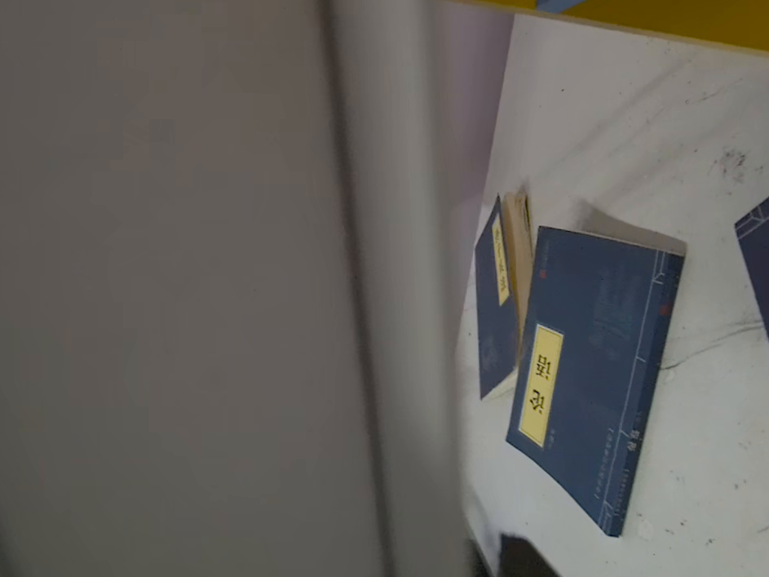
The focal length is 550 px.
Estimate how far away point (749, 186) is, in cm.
30.6
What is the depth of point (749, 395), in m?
0.289
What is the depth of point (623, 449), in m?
0.370
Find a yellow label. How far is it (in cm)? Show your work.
Position in the image: (541, 362)
Edge pixels: (529, 438), (546, 327)
Span in the image = √((546 − 529)² + (438 − 327)²) = 112 px
Real span ≈ 9.2 cm
Depth = focal length × real span / span in the image = 550 × 9.2 / 112 = 45.2 cm
